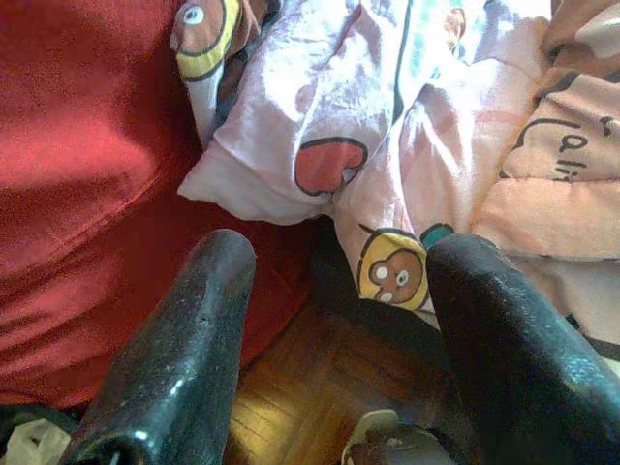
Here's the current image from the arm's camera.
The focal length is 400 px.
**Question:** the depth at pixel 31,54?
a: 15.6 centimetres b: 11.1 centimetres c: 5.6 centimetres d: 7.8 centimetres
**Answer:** a

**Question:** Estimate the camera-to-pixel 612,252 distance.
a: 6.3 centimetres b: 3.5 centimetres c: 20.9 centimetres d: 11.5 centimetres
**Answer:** c

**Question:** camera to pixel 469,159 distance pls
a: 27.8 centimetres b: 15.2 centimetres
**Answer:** a

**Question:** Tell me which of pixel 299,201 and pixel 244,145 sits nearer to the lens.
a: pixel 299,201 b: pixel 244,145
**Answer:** b

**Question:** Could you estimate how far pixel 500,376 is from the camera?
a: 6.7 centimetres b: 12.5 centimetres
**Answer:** a

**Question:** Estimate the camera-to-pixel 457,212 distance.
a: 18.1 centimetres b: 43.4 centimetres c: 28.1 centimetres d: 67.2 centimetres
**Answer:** c

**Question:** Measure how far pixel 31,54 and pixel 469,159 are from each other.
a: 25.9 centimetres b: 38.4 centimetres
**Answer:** a

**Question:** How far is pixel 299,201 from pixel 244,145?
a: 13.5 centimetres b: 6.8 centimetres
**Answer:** b

